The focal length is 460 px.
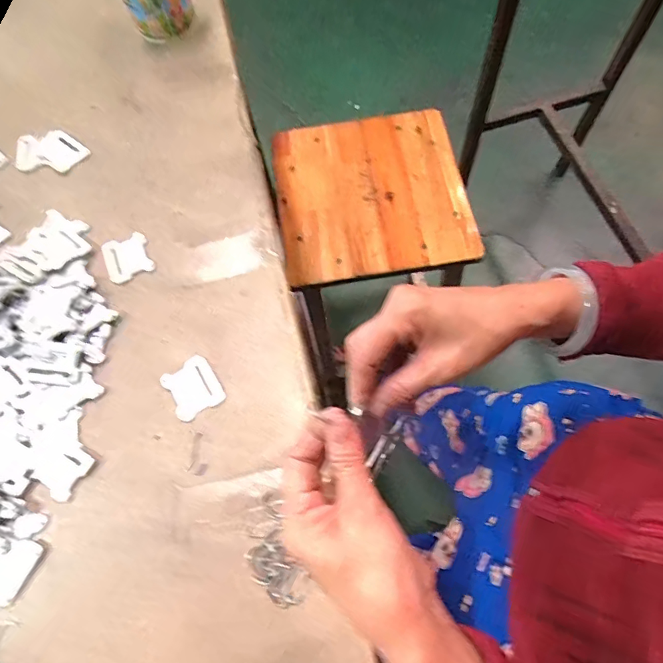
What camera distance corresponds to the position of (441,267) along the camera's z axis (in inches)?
26.68

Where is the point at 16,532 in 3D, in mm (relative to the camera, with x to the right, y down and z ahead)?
(-269, 172, 416)

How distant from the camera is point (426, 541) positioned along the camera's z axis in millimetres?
556

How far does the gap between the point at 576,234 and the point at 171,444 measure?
1298mm

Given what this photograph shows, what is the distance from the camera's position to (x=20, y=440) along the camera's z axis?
446mm

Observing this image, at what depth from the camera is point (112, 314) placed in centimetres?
48.6

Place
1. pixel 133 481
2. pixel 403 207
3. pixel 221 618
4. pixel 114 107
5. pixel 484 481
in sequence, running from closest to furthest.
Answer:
1. pixel 221 618
2. pixel 133 481
3. pixel 484 481
4. pixel 114 107
5. pixel 403 207

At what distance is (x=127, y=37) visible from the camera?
63.6 cm

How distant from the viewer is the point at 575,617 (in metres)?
0.31

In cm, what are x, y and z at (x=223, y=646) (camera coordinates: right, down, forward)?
(-8.4, 24.8, 37.1)

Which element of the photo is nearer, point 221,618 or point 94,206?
point 221,618

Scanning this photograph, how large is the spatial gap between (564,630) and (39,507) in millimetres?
437

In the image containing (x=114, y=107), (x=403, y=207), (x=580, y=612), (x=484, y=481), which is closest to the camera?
(x=580, y=612)

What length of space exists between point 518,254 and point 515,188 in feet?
0.81

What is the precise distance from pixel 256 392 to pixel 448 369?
22.9cm

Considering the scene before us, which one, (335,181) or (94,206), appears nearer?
(94,206)

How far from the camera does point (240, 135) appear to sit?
1.811ft

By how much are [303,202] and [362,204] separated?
91mm

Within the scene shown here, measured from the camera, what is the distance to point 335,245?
2.248 feet

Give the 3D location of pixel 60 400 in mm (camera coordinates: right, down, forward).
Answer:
(-256, 66, 457)

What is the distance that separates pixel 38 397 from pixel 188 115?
0.36 meters

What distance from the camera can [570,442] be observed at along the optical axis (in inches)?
17.12

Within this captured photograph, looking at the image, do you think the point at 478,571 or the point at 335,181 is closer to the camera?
the point at 478,571
